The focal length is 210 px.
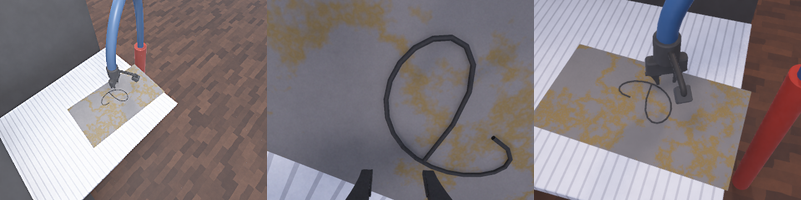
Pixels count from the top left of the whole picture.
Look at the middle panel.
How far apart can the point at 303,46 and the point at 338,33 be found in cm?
2.9

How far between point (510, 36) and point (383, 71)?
99 mm

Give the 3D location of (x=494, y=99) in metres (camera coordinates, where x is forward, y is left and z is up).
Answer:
(0.188, -0.082, 0.000)

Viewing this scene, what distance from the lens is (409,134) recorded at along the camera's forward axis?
0.202m

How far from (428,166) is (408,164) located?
2.2 cm

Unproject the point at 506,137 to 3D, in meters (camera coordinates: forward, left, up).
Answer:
(0.208, -0.103, -0.036)

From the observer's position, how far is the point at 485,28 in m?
0.158

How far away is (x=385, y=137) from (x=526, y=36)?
14.1cm

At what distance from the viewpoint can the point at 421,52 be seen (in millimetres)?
164

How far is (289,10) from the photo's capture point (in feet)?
0.478

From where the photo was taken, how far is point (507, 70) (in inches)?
6.89

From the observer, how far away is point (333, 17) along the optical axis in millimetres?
150

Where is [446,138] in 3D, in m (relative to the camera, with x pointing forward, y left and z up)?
(0.206, -0.045, -0.038)

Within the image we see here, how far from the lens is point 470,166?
0.739 ft

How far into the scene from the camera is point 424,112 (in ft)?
0.625

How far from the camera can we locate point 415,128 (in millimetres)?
198
